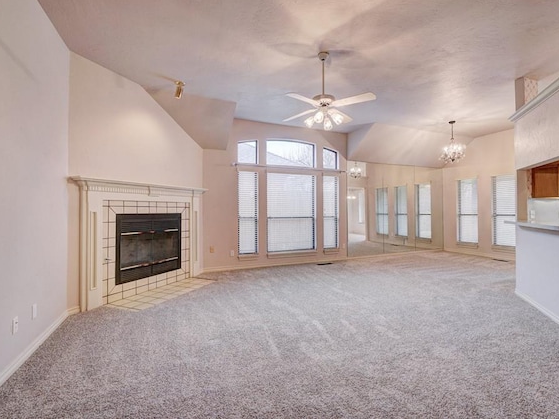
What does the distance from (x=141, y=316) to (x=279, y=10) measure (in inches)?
133

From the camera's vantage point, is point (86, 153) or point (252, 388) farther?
point (86, 153)

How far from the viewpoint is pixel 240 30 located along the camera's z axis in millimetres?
3005

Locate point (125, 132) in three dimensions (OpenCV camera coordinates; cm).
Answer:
(-200, -100, 405)

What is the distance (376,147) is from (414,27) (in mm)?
4243

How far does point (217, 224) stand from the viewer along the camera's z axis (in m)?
5.87

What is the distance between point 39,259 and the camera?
276 centimetres

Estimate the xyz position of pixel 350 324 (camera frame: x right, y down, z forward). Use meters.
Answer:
(0.73, 1.17, 3.08)

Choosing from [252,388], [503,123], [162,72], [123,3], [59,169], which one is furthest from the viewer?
[503,123]

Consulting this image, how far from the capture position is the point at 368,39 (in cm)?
310

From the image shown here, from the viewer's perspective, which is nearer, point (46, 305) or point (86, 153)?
point (46, 305)

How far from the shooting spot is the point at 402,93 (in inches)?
183

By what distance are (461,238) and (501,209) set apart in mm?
1239

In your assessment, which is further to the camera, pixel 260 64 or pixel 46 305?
pixel 260 64

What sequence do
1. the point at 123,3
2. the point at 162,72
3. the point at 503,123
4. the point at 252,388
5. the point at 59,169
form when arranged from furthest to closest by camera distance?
1. the point at 503,123
2. the point at 162,72
3. the point at 59,169
4. the point at 123,3
5. the point at 252,388

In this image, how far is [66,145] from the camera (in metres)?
3.35

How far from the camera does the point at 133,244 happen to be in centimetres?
434

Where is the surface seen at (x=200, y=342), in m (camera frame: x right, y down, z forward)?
(-0.69, 1.17, 2.73)

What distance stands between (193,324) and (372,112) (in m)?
4.60

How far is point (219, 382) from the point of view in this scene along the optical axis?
2080 millimetres

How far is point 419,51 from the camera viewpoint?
337cm

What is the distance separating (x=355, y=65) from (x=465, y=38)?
116 cm

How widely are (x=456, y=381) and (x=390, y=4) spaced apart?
296cm
